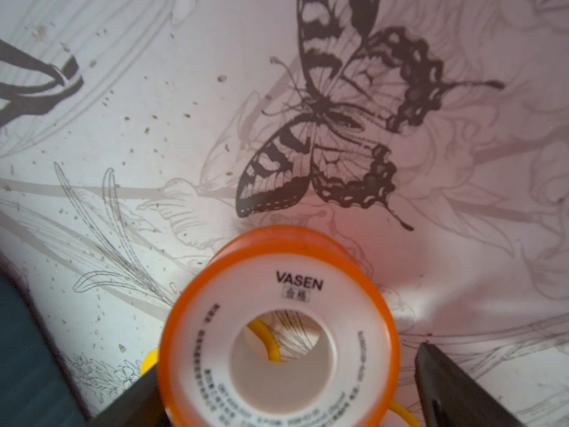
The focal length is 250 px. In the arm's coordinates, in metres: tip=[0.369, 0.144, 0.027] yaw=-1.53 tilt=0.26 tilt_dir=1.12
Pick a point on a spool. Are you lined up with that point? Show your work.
Spool: at (235, 398)
Spot straight below the gripper: (304, 361)
Gap right in the picture ≈ -0.017 m
Gap up in the picture ≈ 0.003 m
Picture right, in the arm's axes = (cos(yaw), sin(yaw)) = (cos(-1.53), sin(-1.53)) = (0.041, -0.999)
Picture up, in the arm's axes = (-sin(yaw), cos(yaw)) = (0.999, 0.041)
Move = gap right * picture right + gap up * picture up = -0.017 * (0.041, -0.999) + 0.003 * (0.999, 0.041) = (0.002, 0.017) m
Goal = tip + move = (0.369, 0.144) + (0.002, 0.017) = (0.371, 0.161) m
Length of the move = sqrt(0.002^2 + 0.017^2) = 0.017 m
Lined up (within 0.02 m)? 0.017 < 0.02, so yes
